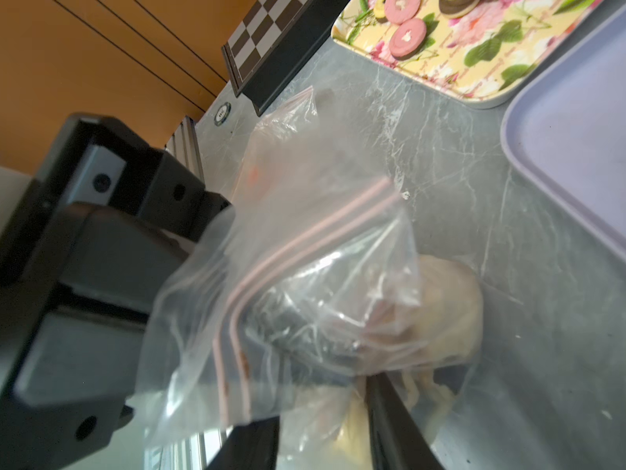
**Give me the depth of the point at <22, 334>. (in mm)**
Maybe 65 millimetres.

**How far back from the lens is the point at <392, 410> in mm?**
That's 71 millimetres.

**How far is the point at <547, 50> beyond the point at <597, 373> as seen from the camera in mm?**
Close to 32 millimetres.

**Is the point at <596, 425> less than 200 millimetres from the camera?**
yes

